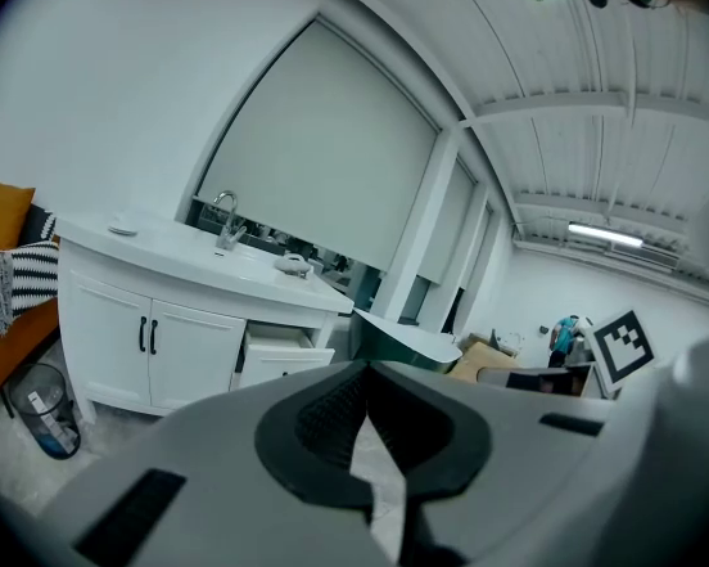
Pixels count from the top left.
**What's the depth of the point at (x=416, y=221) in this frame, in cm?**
That's 167.3 centimetres.

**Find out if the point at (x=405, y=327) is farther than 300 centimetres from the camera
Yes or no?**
no

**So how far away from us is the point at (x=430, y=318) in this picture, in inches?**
Close to 96.4 inches.

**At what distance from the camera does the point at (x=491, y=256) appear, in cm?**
275.5 centimetres, roughly.

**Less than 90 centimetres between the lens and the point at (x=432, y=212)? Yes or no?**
no

